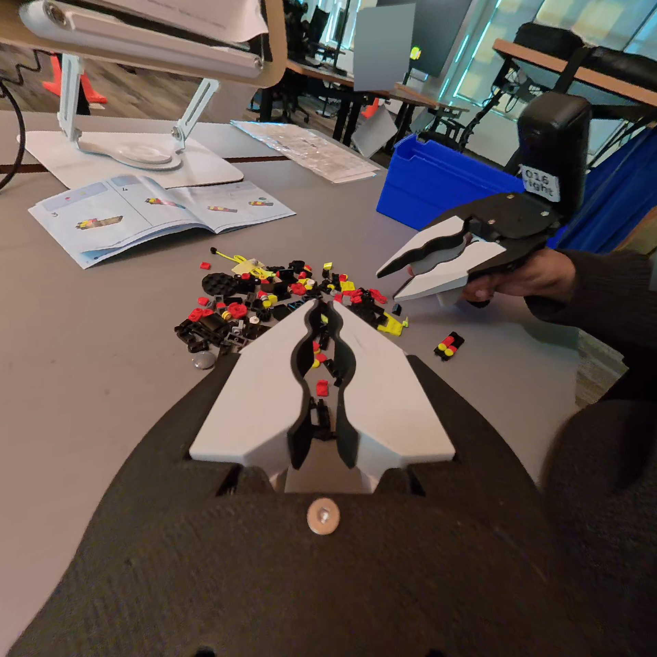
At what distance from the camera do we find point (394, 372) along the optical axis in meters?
0.09

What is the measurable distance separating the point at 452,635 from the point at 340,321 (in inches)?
3.56

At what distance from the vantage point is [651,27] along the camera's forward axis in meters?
4.13

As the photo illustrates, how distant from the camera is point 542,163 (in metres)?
0.22

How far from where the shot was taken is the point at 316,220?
1.340 feet

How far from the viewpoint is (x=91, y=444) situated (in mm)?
153

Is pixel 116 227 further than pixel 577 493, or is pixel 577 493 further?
pixel 116 227

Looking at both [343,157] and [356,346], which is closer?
[356,346]

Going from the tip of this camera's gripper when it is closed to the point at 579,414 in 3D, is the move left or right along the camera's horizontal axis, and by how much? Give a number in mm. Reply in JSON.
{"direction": "right", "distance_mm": 239}

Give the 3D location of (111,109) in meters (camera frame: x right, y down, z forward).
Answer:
(-1.725, -1.742, 2.194)

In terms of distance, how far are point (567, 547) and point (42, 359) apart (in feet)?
1.12

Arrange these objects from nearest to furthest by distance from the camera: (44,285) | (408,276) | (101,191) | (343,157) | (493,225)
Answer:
(44,285) → (493,225) → (101,191) → (408,276) → (343,157)

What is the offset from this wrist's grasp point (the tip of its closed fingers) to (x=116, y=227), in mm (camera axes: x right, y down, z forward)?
(-197, -80, 103)

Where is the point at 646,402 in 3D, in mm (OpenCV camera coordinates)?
(302, 71, 261)

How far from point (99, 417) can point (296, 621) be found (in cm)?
18.0

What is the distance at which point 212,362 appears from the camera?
204mm

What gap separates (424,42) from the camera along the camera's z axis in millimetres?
4560

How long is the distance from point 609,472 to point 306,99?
6.22 m

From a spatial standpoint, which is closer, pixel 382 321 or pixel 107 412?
pixel 107 412

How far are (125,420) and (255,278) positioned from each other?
0.544ft

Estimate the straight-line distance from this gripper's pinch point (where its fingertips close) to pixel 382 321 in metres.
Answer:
0.14

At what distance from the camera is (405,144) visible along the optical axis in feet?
1.61

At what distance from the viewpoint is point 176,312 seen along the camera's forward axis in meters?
0.23

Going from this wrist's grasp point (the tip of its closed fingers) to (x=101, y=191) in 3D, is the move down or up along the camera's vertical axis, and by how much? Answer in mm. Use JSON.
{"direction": "up", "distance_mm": 123}

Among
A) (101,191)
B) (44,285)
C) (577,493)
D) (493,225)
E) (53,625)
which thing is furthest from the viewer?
(101,191)

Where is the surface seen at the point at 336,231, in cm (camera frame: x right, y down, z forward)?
(1.2, -14.2, 40.4)

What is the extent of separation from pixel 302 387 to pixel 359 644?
0.05m
